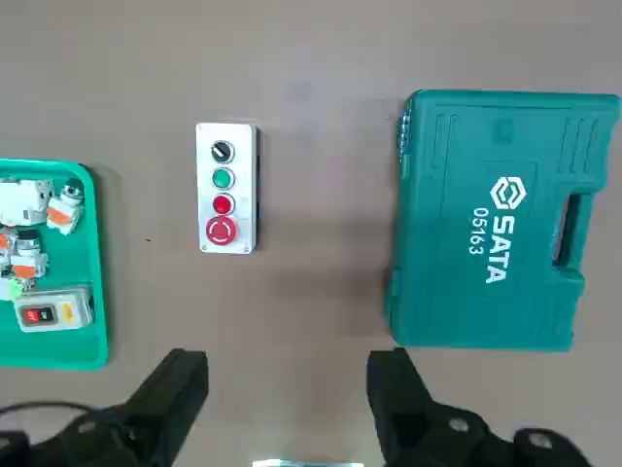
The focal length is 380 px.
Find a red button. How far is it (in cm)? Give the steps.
Position in the image: (221, 229)
Opposite edges: (207, 237), (234, 223)
Apparent size = √((234 - 207)² + (237 - 223)²) = 30 px
Actual size ≈ 4.0 cm
Depth = focal length · actual size / apparent size = 380 · 4.0 / 30 = 50.7 cm
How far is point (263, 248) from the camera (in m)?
0.578
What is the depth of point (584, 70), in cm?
50.5
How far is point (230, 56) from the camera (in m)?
0.516
